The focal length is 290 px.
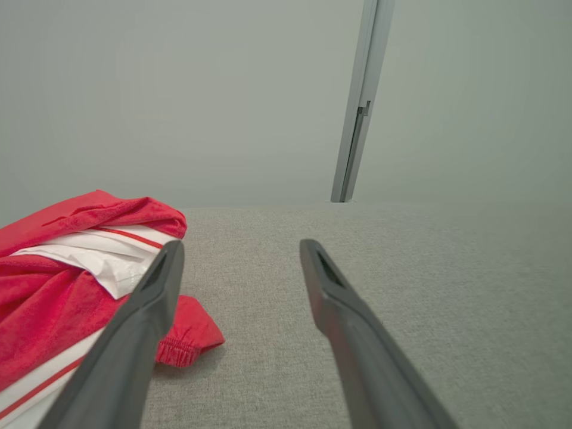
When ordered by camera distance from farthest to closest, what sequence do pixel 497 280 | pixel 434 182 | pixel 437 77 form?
pixel 434 182
pixel 437 77
pixel 497 280

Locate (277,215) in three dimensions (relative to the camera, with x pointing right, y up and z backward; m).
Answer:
(-0.014, -0.003, -0.452)

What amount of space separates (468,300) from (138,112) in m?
0.700

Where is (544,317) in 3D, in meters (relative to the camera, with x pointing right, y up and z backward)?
(0.244, -0.098, -0.292)

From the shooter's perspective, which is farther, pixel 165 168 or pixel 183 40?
pixel 165 168

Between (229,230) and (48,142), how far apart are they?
1.857 ft

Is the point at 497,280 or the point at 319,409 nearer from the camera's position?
the point at 319,409

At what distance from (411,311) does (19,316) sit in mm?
306

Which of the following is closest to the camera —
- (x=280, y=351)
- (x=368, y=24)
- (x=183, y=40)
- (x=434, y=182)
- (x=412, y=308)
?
(x=280, y=351)

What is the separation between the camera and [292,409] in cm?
19.1

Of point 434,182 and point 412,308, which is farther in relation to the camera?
point 434,182

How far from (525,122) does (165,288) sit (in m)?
1.079

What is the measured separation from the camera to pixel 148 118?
0.656 m

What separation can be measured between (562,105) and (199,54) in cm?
96.9

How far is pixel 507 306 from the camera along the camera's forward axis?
0.983 feet

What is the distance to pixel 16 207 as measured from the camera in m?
0.665

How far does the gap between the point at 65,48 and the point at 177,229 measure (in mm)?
633

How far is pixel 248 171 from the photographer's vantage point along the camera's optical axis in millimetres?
767

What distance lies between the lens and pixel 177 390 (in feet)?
0.621

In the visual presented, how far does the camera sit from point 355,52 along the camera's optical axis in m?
0.700

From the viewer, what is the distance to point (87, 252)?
0.188m

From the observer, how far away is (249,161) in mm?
756

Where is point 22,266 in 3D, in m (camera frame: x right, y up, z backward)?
(-0.174, -0.034, -0.168)
